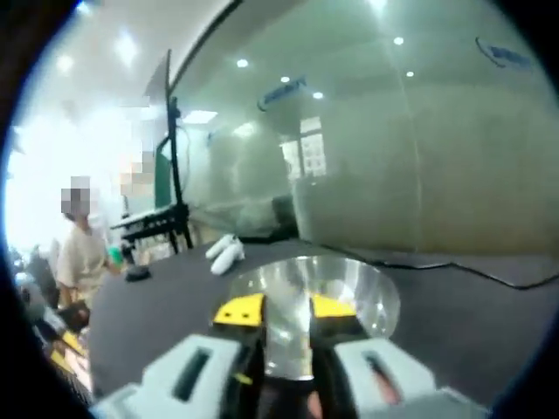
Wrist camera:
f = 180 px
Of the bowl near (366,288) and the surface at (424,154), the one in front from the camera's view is the bowl near (366,288).
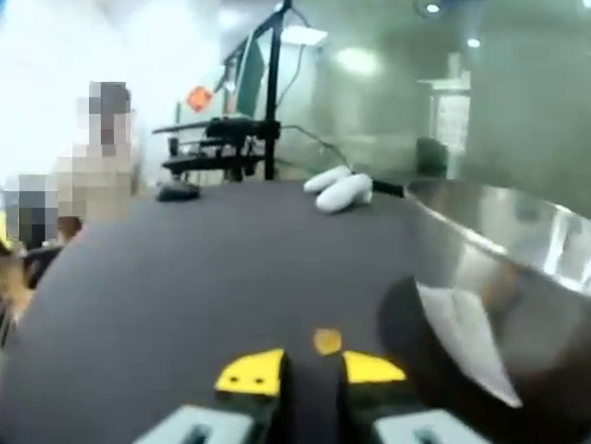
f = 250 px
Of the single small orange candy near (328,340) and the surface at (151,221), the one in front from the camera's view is the single small orange candy near (328,340).
